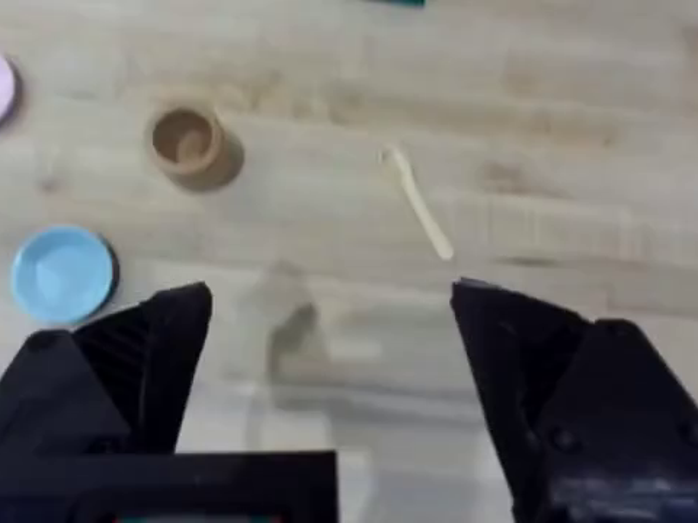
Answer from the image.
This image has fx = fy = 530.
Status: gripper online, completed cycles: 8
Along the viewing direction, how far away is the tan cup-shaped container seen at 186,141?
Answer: 16.9 inches
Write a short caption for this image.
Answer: An open black gripper hovers over a wooden table with a few small tableware-like items.
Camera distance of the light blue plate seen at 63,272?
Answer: 16.5 inches
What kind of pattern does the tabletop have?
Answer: It has a light wood-grain pattern with streaks and darker brown patches.
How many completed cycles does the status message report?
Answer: 8 cycles
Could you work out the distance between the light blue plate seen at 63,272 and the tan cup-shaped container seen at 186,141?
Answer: 5.7 inches
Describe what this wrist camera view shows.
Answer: The camera looks down at a pale wooden surface with a light blue round dish, a brown cup-shaped container and a slim cream-colored utensil on it. Dark gripper fingers reach in from the lower left and lower right. Part of a pale purple object shows at the left edge, and a bit of something dark teal at the top.
